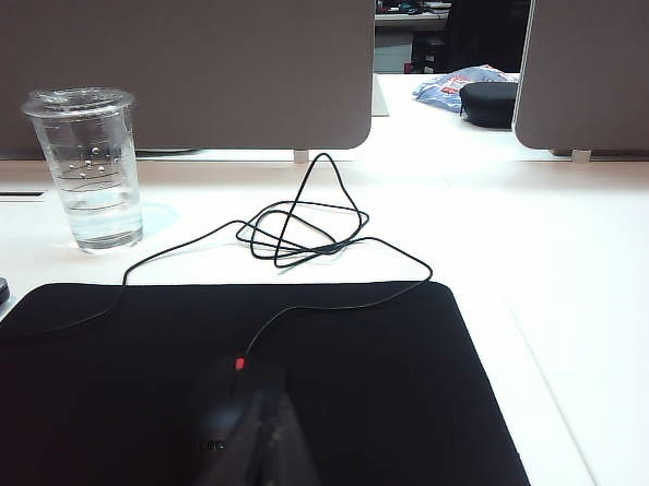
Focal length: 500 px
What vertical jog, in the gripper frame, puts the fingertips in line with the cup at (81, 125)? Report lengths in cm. 7.2 centimeters down
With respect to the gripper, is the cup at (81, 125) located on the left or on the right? left
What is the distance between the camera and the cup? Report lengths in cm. 43.2 centimeters
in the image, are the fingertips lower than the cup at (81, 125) yes
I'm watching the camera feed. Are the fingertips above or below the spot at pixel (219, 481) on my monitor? above
